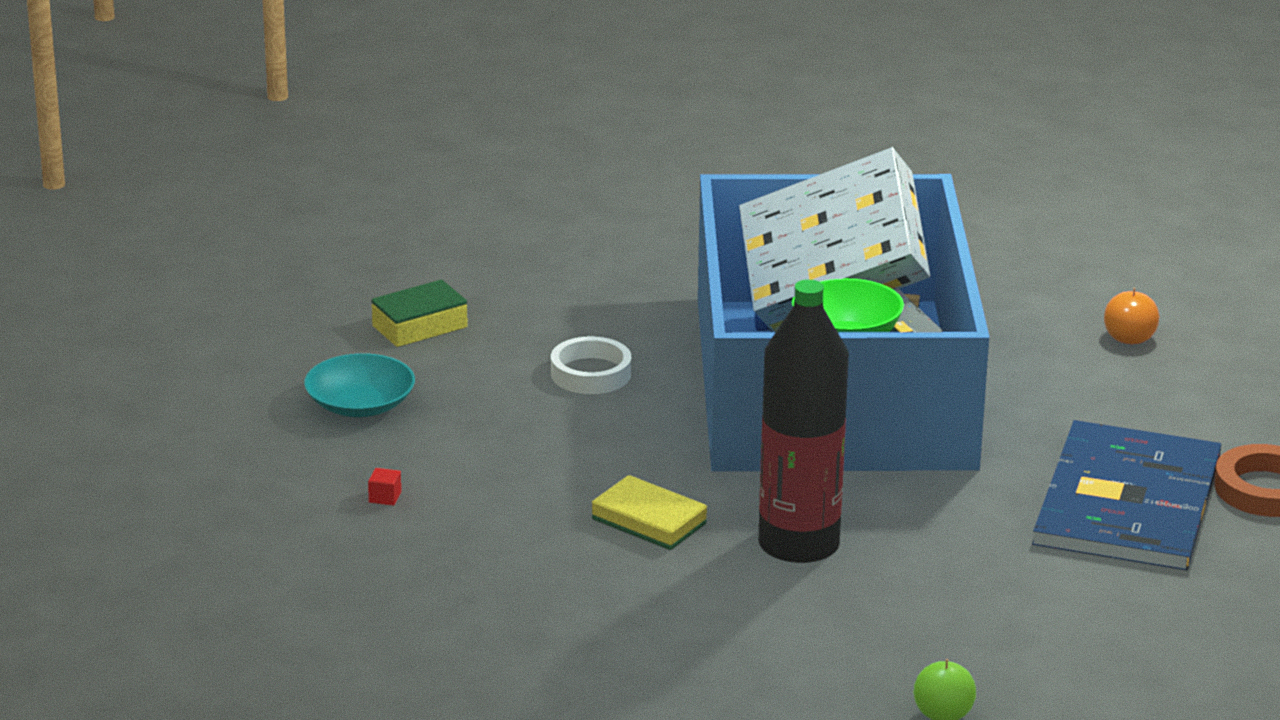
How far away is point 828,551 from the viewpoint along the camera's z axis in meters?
3.516

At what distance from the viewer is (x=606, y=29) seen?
15.483 feet

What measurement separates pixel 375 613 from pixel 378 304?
601 mm

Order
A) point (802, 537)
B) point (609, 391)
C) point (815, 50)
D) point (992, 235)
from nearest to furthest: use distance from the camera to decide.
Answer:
point (802, 537)
point (609, 391)
point (992, 235)
point (815, 50)

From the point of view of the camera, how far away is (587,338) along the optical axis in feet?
12.735

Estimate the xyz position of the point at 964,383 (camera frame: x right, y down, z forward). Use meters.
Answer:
(0.356, 0.026, 3.622)

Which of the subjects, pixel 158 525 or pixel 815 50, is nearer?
pixel 158 525

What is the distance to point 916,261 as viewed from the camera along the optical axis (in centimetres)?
374.4

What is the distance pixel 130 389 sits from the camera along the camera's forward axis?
3.815 m

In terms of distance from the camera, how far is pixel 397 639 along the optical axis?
3.377m

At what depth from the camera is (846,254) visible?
3.771 m

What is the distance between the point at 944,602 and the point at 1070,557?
6.58 inches

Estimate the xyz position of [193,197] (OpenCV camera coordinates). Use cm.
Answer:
(-57.5, -20.9, 424.4)

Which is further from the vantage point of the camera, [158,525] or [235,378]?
[235,378]

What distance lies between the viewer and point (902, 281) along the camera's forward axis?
12.383ft

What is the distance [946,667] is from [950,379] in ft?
1.548

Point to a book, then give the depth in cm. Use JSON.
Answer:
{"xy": [1128, 495], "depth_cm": 360.1}

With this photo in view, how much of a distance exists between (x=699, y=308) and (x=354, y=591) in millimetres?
700
